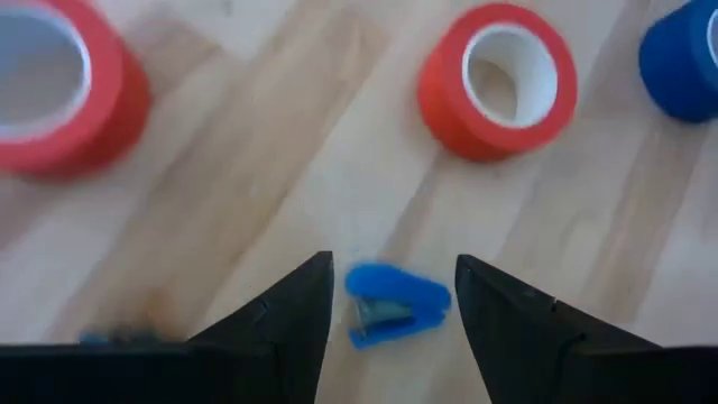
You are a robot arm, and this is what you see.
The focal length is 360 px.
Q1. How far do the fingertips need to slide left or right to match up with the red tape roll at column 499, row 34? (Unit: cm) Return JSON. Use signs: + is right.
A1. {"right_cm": 4.6}

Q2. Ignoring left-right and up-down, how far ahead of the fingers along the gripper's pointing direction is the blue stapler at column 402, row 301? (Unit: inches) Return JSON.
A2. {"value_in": 0.8}

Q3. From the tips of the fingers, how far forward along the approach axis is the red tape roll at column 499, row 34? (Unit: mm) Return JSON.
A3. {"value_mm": 68}

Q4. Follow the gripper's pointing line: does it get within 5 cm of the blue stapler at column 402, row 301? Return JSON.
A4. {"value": true}

